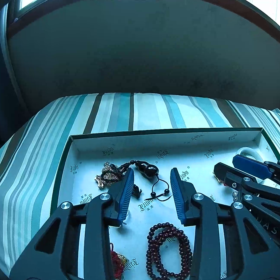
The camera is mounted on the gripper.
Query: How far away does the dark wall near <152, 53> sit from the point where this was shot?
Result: I'd estimate 42.2cm.
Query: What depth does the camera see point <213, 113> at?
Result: It's about 27.2cm away.
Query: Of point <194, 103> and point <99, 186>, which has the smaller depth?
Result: Should be point <99, 186>.
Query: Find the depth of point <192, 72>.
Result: About 47.0cm.
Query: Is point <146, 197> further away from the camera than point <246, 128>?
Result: nope
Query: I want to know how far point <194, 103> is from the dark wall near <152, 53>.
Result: About 28.0cm apart.
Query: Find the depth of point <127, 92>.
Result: Maybe 54.8cm.
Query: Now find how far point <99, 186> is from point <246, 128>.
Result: Close to 24.3cm.
